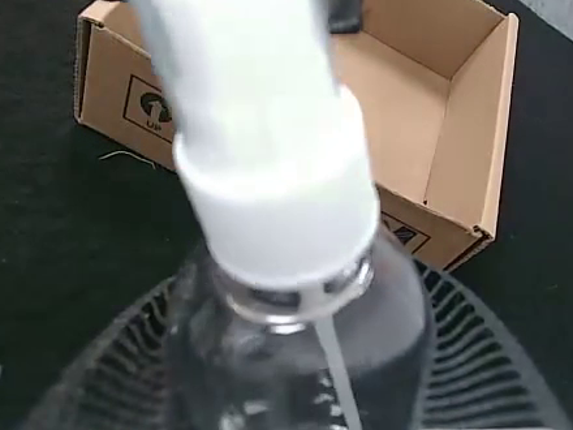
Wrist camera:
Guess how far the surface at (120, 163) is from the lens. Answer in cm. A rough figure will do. Approx. 22 centimetres.
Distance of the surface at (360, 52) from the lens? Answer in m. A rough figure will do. Approx. 0.30 metres.
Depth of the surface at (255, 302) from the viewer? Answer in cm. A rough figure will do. Approx. 8 centimetres.
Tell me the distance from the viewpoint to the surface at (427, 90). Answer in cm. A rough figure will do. Approx. 31 centimetres.
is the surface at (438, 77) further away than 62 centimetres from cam No.
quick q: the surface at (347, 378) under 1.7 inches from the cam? No.
